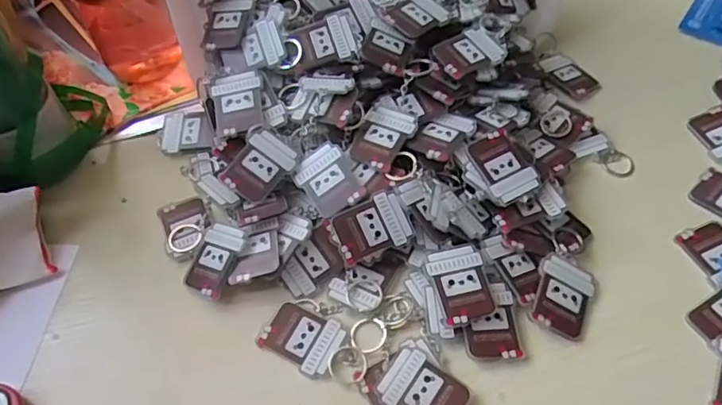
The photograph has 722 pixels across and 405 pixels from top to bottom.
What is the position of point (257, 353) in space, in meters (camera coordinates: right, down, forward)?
(-0.068, 0.100, 0.374)

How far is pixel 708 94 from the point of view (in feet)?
1.65

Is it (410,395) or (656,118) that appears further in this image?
(656,118)

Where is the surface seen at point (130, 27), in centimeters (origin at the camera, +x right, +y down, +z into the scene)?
(-22.4, -17.0, 55.0)

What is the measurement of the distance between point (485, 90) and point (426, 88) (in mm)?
50

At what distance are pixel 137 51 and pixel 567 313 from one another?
1.502 ft

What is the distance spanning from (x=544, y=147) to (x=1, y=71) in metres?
0.41

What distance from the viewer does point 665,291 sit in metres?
0.39

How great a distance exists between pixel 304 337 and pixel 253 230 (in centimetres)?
8.5

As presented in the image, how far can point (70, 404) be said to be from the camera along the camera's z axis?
366 millimetres

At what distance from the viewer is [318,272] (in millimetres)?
403

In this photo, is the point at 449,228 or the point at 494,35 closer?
the point at 449,228

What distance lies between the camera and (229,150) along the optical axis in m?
0.43

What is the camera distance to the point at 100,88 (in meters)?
0.55

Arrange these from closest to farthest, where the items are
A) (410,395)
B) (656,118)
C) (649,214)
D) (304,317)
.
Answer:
(410,395) < (304,317) < (649,214) < (656,118)

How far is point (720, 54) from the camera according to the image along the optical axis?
0.53 meters

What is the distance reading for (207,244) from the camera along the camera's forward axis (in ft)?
1.37

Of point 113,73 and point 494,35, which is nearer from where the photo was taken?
point 494,35

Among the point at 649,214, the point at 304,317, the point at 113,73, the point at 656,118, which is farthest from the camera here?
the point at 113,73

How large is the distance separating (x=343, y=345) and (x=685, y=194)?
289 mm

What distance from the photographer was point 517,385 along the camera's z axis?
35.5cm

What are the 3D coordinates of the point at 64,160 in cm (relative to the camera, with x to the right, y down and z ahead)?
(-24.5, -3.5, 46.7)

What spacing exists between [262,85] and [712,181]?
0.36 m
